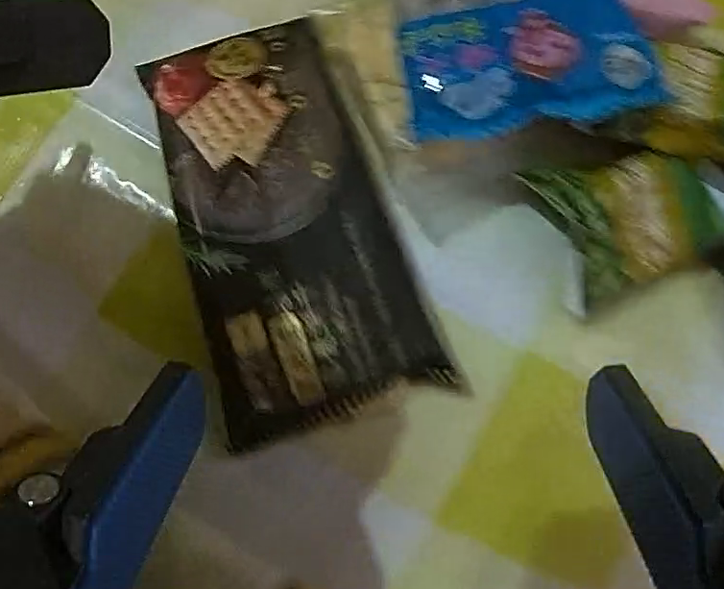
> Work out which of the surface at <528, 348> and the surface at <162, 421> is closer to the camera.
surface at <162, 421>
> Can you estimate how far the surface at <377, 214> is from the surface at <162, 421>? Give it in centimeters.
9.0
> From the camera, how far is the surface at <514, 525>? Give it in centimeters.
15.2
